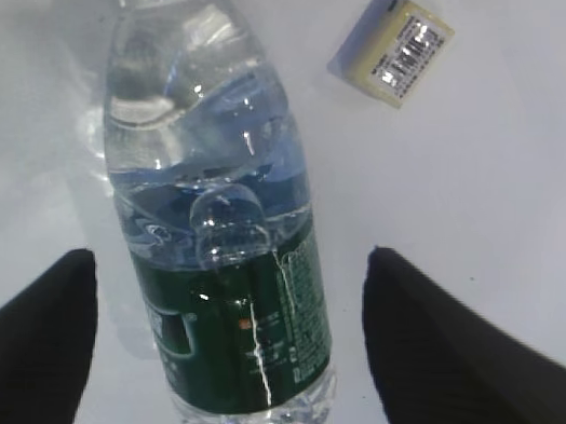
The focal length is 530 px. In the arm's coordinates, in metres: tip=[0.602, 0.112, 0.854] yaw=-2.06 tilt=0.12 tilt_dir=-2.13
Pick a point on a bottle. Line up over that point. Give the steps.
Bottle: pixel (212, 187)
Spot straight below the gripper: (220, 232)
Error right in the image ~ -0.002 m
Error up in the image ~ 0.012 m
Image right, in the arm's axes = (cos(yaw), sin(yaw)) = (cos(-2.06), sin(-2.06)) = (-0.470, -0.883)
Image up, in the arm's axes = (-sin(yaw), cos(yaw)) = (0.883, -0.470)
Move = error right * image right + error up * image up = -0.002 * (-0.470, -0.883) + 0.012 * (0.883, -0.470) = (0.012, -0.004) m
New position = tip + move = (0.602, 0.112) + (0.012, -0.004) = (0.614, 0.108) m
Length of the move = sqrt(0.012**2 + (-0.004)**2) = 0.013 m
Lined up before the move (within 0.02 m)? 0.013 < 0.02, so yes
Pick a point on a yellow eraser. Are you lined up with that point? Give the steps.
Yellow eraser: pixel (393, 50)
Spot straight below the gripper: (220, 232)
Error right in the image ~ 0.063 m
Error up in the image ~ 0.040 m
Image right, in the arm's axes = (cos(yaw), sin(yaw)) = (cos(-2.06), sin(-2.06)) = (-0.470, -0.883)
Image up, in the arm's axes = (-sin(yaw), cos(yaw)) = (0.883, -0.470)
Move = error right * image right + error up * image up = 0.063 * (-0.470, -0.883) + 0.040 * (0.883, -0.470) = (0.006, -0.074) m
New position = tip + move = (0.602, 0.112) + (0.006, -0.074) = (0.608, 0.038) m
Length of the move = sqrt(0.006**2 + (-0.074)**2) = 0.074 m
Lined up (within 0.02 m)? 0.074 >= 0.02, so no
